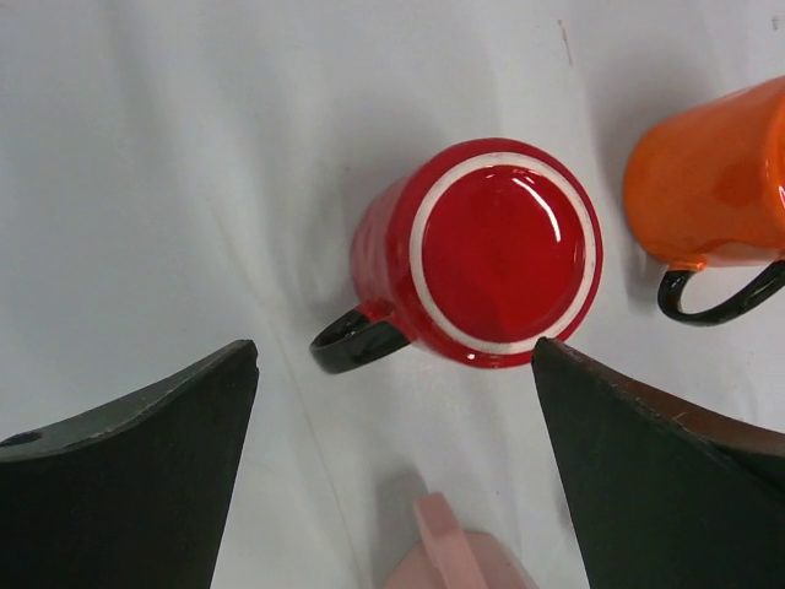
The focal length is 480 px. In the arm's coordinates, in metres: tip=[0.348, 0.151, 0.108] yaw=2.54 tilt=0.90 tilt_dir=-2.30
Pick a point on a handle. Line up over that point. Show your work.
Handle: pixel (361, 338)
Where the gripper would land: (382, 342)
Offset right in the picture ≈ -0.007 m
Offset up in the picture ≈ 0.001 m
Picture right, in the arm's axes = (cos(yaw), sin(yaw)) = (cos(2.54), sin(2.54)) = (-0.824, 0.566)
Picture up, in the arm's axes = (-sin(yaw), cos(yaw)) = (-0.566, -0.824)
Move = offset right * picture right + offset up * picture up = -0.007 * (-0.824, 0.566) + 0.001 * (-0.566, -0.824) = (0.005, -0.005) m
Target = tip + move = (0.348, 0.151) + (0.005, -0.005) = (0.353, 0.146) m
Distance to move = sqrt(0.005^2 + (-0.005)^2) = 0.007 m
Lined up before the move (within 0.02 m)? 0.007 < 0.02, so yes
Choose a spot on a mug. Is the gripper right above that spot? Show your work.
Mug: pixel (478, 252)
Where the gripper would land: (382, 342)
Offset right in the picture ≈ 0.031 m
Offset up in the picture ≈ 0.032 m
Picture right, in the arm's axes = (cos(yaw), sin(yaw)) = (cos(2.54), sin(2.54)) = (-0.824, 0.566)
Picture up, in the arm's axes = (-sin(yaw), cos(yaw)) = (-0.566, -0.824)
Move = offset right * picture right + offset up * picture up = 0.031 * (-0.824, 0.566) + 0.032 * (-0.566, -0.824) = (-0.044, -0.009) m
Target = tip + move = (0.348, 0.151) + (-0.044, -0.009) = (0.304, 0.142) m
Distance to move = sqrt((-0.044)^2 + (-0.009)^2) = 0.045 m
Lined up (within 0.02 m)? 0.045 >= 0.02, so no
